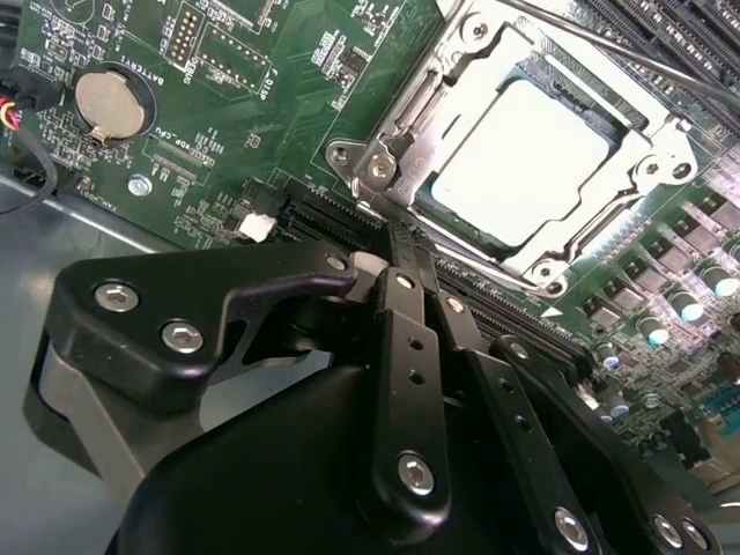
Q1. Checking: how far is the cpu cover located at (399, 138) from my camera right now in centimeters?
A1. approx. 13.8cm

Q2. Which is the more distant of the spot at (167, 119) and the spot at (119, 315)?
A2. the spot at (167, 119)

Q3. For the spot at (597, 436) and the coin battery located at (111, 102), whose distance to the camera is larger?
A3. the coin battery located at (111, 102)

Q4. camera to the spot at (539, 101) distance pls
[centimeters]
A4. approx. 12.7cm

Q5. Between the spot at (737, 87) and the spot at (575, 368), how much farther out is the latter in centimeters?
A5. approx. 5.6cm

Q6. is the camera less than 30cm away from the thin metal lever rod located at (648, 64)
A6. yes

Q7. depth of the spot at (712, 41)
[centimeters]
A7. approx. 12.4cm

